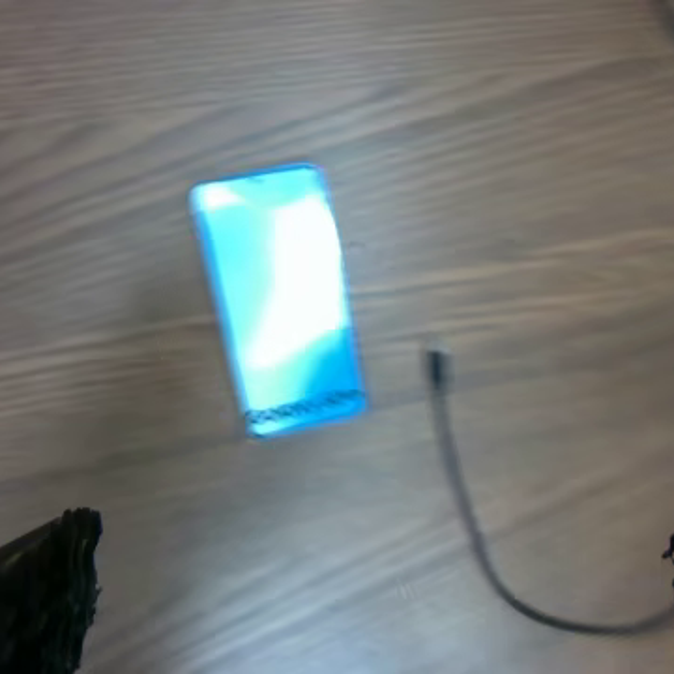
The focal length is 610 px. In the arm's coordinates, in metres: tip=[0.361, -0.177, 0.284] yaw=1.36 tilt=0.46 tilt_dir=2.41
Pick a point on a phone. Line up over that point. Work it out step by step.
Phone: pixel (264, 212)
Going straight down, the gripper lands at: (283, 366)
Gap right in the image ~ -0.011 m
Gap up in the image ~ 0.093 m
Image right, in the arm's axes = (cos(yaw), sin(yaw)) = (cos(1.36), sin(1.36)) = (0.209, 0.978)
Image up, in the arm's axes = (-sin(yaw), cos(yaw)) = (-0.978, 0.209)
Move = gap right * image right + gap up * image up = -0.011 * (0.209, 0.978) + 0.093 * (-0.978, 0.209) = (-0.093, 0.009) m
New position = tip + move = (0.361, -0.177) + (-0.093, 0.009) = (0.268, -0.168) m
Length of the move = sqrt((-0.093)**2 + 0.009**2) = 0.093 m
Lined up before moving (within 0.02 m)? 0.093 >= 0.02, so no
